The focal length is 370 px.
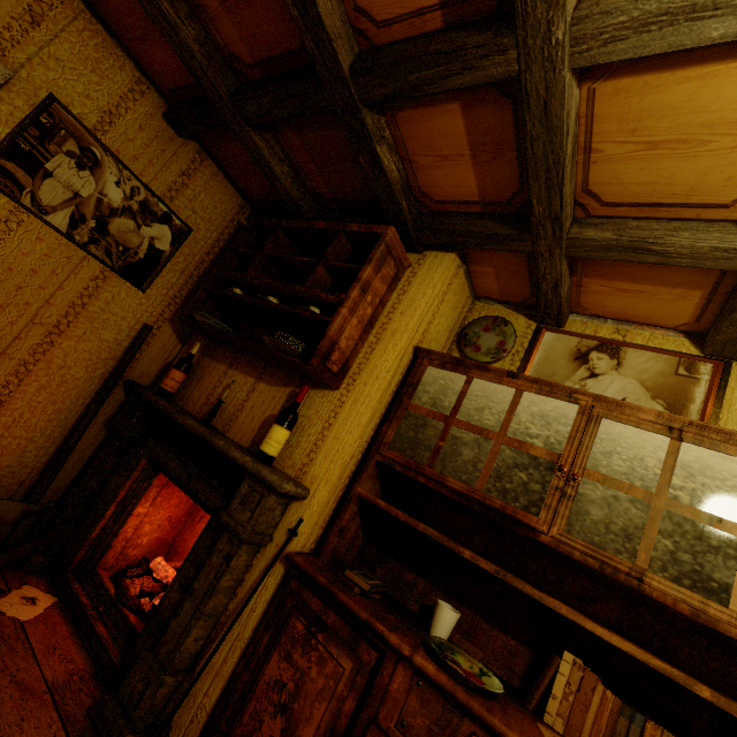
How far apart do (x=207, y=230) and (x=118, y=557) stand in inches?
94.1

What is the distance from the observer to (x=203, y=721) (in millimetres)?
1581

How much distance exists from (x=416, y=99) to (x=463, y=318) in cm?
142

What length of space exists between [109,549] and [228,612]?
1.15m

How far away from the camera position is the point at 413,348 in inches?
85.3

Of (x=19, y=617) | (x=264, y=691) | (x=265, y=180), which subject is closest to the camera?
(x=264, y=691)

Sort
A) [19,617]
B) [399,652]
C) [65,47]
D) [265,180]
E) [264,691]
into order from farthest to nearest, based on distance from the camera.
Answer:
[265,180] > [65,47] > [19,617] > [264,691] > [399,652]

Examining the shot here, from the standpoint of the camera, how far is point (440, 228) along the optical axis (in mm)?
2098

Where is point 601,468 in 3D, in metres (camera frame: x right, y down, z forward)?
(0.96, 0.41, 1.52)

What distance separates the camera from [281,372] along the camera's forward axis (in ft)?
7.79

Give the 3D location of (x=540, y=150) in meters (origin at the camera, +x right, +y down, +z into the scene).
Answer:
(0.67, -0.84, 1.42)

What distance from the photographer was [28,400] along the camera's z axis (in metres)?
2.27

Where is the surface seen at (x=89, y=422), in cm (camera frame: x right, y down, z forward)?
(-185, 35, 244)

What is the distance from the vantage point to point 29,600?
2.00 metres

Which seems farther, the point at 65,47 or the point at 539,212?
the point at 65,47

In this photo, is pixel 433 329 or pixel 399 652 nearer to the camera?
pixel 399 652

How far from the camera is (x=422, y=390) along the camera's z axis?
2.02 metres

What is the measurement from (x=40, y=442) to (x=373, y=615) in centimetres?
237

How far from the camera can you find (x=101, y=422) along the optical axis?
2633 mm

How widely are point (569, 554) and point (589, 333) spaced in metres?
1.38

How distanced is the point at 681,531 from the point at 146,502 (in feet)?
9.39

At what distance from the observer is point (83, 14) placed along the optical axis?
2.02 metres

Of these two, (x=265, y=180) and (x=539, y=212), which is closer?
(x=539, y=212)
